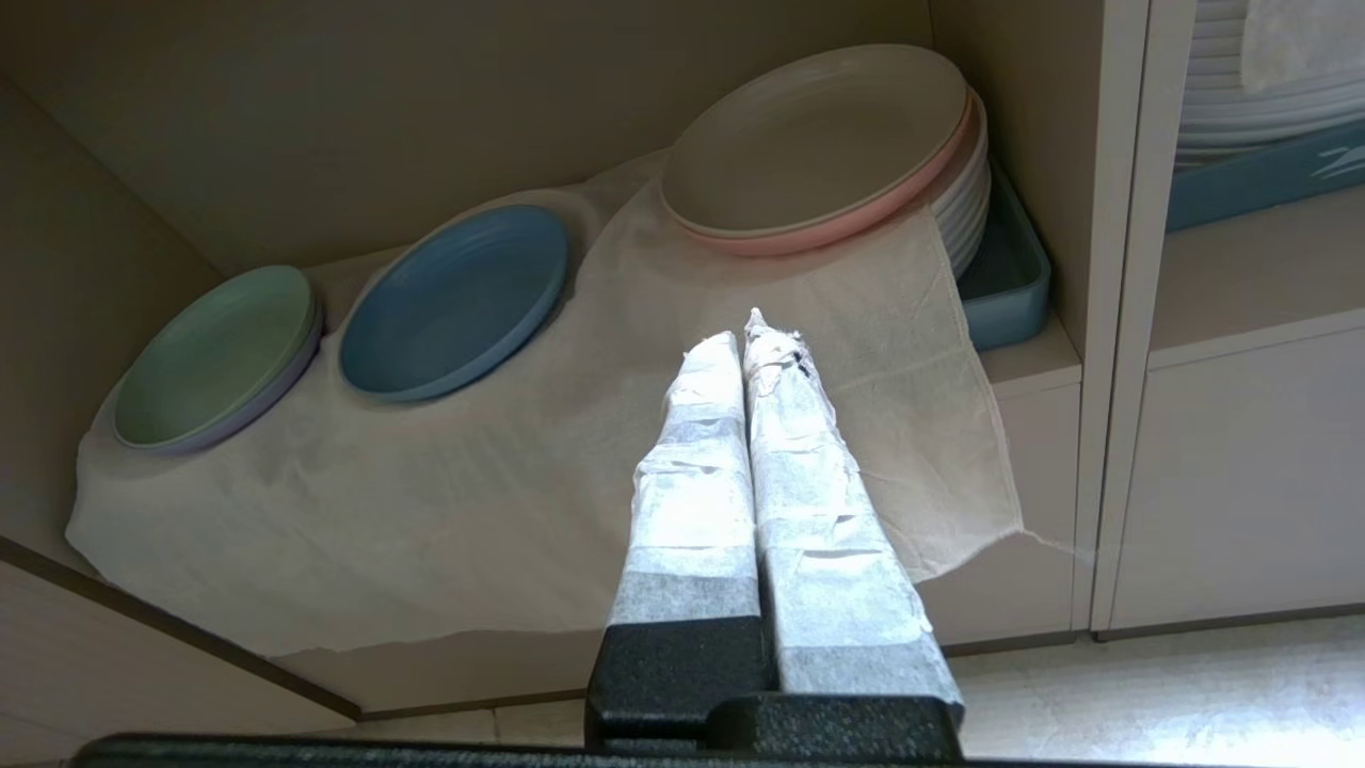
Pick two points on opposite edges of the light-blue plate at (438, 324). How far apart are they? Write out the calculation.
Actual span: about 19.1 cm
Opposite edges: (368, 395), (550, 212)
Span in pixels = sqrt((550 - 368)^2 + (395 - 212)^2) = 258 px
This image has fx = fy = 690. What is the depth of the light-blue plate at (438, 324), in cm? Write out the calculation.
Depth = focal length * actual span / span in pixels = 690 * 19.1 / 258 = 51.1 cm
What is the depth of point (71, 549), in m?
0.587
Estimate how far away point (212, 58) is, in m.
0.603
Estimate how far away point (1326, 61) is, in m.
0.331
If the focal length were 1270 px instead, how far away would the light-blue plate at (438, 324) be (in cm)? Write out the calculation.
Depth = focal length * actual span / span in pixels = 1270 * 19.1 / 258 = 94.0 cm
